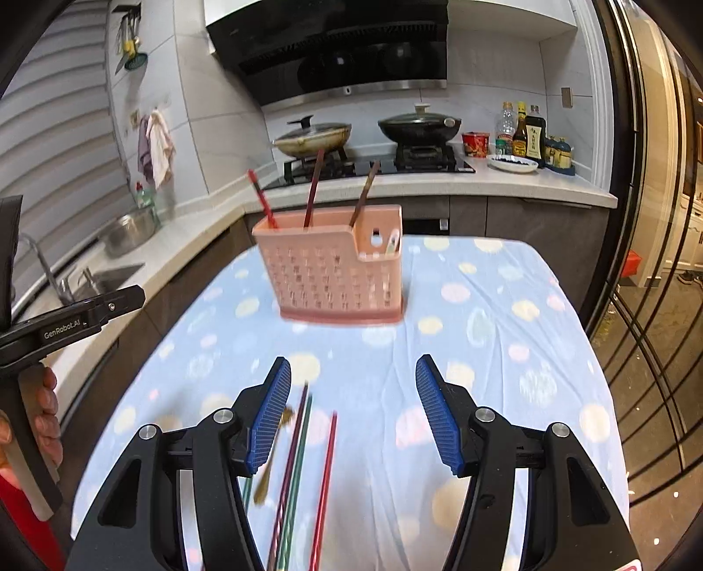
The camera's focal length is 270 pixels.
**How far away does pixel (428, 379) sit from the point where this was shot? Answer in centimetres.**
approximately 10.1 centimeters

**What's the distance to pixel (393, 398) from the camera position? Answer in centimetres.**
approximately 27.9 centimeters

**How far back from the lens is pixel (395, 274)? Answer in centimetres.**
approximately 33.0 centimeters

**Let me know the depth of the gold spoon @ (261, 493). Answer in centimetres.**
approximately 20.2 centimeters

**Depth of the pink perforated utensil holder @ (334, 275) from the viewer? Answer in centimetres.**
approximately 33.6 centimeters

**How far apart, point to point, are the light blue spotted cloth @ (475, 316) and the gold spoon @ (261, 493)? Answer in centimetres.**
approximately 34.4 centimeters

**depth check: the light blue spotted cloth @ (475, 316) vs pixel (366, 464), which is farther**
the light blue spotted cloth @ (475, 316)

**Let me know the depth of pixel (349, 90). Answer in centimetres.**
approximately 98.5 centimeters

